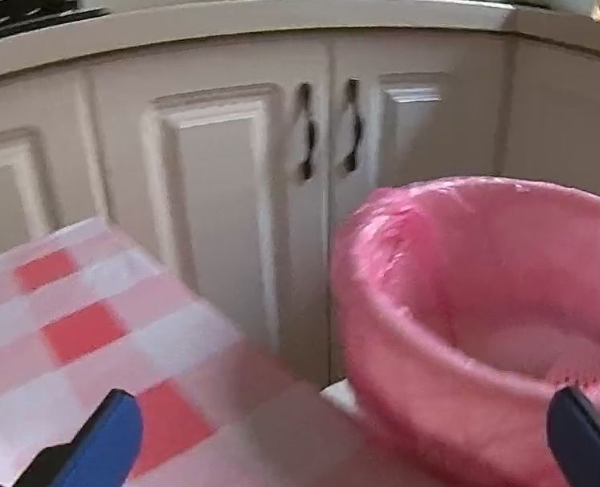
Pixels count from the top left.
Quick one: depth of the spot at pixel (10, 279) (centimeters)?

39 cm.

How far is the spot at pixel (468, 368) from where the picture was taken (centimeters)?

That's 18 cm.

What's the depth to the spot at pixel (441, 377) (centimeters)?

That's 19 cm.

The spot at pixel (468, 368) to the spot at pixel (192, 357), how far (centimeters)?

It comes to 18 cm.

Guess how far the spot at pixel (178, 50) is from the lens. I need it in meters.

I'd say 0.52 m.

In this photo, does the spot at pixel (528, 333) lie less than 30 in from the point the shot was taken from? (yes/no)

Yes.

